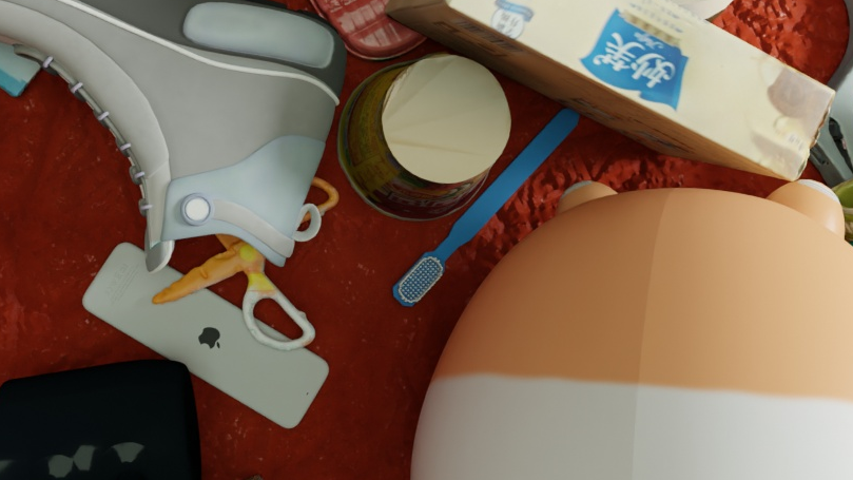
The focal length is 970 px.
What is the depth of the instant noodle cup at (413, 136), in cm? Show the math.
Edges: (337, 135), (510, 134)
Real size ≈ 9.8 cm
Size in pixels = √((510 - 337)² + (135 - 134)²) = 173 px
Distance = focal length × real size / size in pixels = 970 × 9.8 / 173 = 54.9 cm
